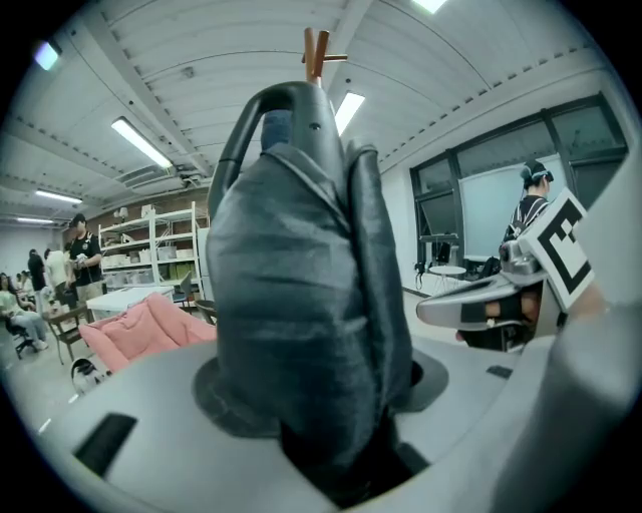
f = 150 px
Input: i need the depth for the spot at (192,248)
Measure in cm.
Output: 225.2 cm.
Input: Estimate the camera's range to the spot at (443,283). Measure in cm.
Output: 196.9 cm.
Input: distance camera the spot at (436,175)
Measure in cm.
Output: 220.7 cm.
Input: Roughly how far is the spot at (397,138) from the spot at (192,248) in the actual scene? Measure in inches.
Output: 161.2 in.
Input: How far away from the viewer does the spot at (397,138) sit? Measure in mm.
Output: 2032 mm.
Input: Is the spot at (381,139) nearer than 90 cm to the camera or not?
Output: Nope.
